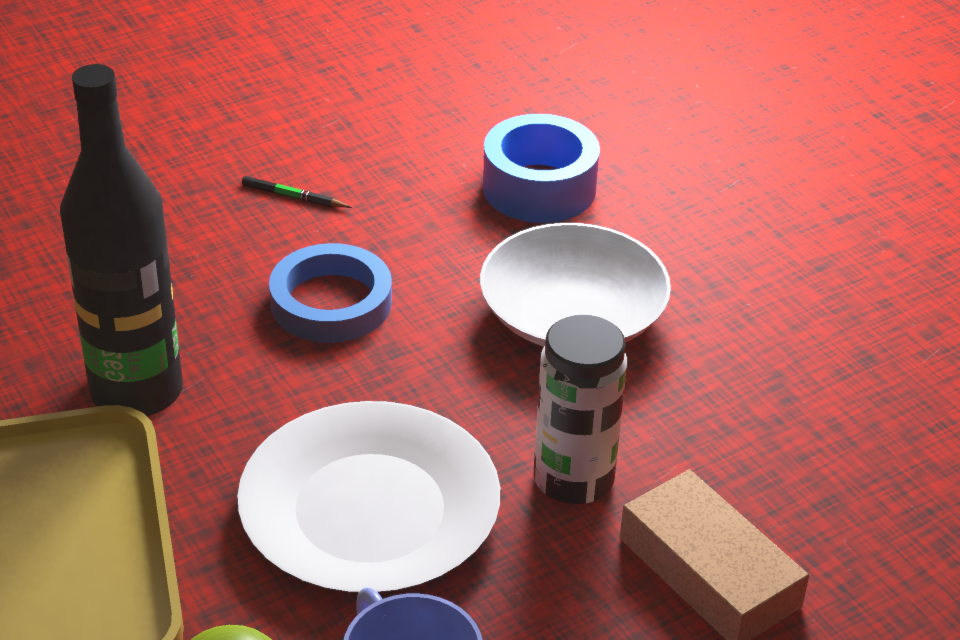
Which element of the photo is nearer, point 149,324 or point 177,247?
point 149,324

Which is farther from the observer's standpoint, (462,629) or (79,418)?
(79,418)

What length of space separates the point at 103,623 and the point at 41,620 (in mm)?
44

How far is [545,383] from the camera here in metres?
1.300

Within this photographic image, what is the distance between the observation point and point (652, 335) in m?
1.519

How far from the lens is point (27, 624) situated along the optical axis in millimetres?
1260

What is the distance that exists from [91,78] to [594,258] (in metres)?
0.505

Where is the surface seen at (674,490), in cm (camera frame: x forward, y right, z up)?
(132.9, 14.6, -12.8)

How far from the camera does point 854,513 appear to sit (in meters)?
1.367

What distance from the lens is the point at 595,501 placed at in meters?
1.369

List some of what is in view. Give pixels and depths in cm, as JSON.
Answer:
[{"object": "jar", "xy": [579, 408], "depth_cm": 129.3}]

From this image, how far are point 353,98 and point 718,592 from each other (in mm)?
734

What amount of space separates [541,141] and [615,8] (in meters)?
0.307

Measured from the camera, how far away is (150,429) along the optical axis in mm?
1394

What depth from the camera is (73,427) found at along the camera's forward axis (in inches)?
55.56

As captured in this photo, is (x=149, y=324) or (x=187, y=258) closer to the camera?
(x=149, y=324)

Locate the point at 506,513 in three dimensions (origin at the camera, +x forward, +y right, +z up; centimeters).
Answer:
(135.7, 2.0, -14.8)

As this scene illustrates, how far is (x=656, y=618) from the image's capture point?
1283mm
